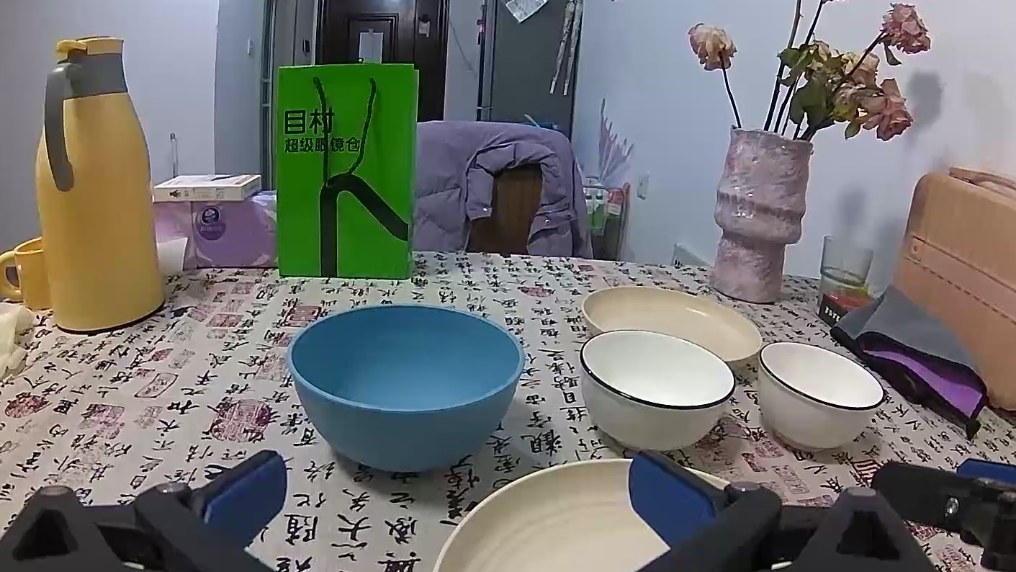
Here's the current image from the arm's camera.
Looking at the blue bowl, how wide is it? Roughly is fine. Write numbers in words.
Thirteen centimetres.

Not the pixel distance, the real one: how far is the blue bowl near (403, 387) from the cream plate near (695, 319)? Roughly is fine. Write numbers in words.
Thirty-eight centimetres.

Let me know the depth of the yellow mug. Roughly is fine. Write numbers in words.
Fifty-four centimetres.

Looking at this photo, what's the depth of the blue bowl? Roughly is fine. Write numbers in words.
Forty-one centimetres.

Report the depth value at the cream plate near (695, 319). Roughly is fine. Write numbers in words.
Sixty centimetres.

